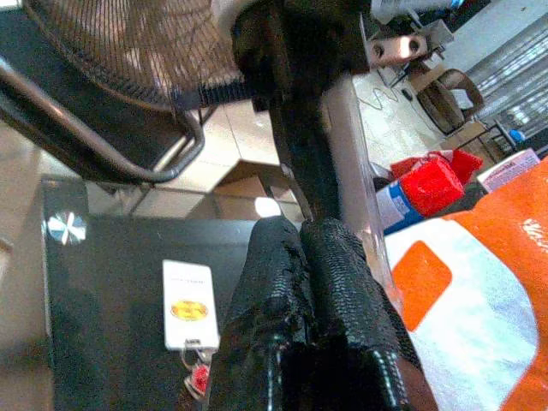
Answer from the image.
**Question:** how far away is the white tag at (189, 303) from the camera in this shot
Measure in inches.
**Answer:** 12.1 in

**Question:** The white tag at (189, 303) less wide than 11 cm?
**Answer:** Yes

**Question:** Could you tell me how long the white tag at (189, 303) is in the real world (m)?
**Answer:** 0.079 m

